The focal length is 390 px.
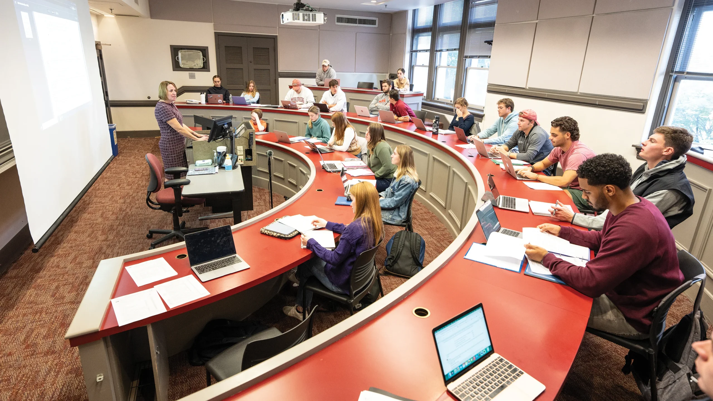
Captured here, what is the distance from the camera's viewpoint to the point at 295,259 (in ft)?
7.58

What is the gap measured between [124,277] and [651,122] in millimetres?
5630

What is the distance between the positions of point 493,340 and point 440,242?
9.22ft

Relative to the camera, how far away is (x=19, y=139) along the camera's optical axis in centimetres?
345

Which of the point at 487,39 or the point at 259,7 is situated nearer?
the point at 487,39

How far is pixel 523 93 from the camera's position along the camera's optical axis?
6.45 m

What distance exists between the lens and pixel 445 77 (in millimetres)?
9352

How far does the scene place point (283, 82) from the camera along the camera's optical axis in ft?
33.8

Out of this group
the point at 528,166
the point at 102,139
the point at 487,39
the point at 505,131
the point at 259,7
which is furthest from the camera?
the point at 259,7

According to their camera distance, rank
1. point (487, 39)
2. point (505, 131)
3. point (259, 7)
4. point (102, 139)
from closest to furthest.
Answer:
point (505, 131)
point (102, 139)
point (487, 39)
point (259, 7)

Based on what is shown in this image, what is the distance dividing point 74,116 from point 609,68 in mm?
6973

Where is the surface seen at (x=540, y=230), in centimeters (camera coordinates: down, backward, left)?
(19, -243, -115)

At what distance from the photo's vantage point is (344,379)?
1.30 m

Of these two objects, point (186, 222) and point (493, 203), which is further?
point (186, 222)

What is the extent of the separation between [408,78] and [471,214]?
7.76 meters

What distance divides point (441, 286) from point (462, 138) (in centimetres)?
371

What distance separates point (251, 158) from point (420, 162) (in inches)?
90.7

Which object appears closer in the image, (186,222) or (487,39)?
(186,222)

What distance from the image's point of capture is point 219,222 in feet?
15.3

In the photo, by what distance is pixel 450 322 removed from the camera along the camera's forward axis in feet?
4.01

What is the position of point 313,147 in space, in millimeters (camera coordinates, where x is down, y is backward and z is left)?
(-684, -5004, 561)

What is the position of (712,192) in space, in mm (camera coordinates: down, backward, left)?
(-71, -3221, -2968)

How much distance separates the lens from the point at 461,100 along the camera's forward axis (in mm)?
5848
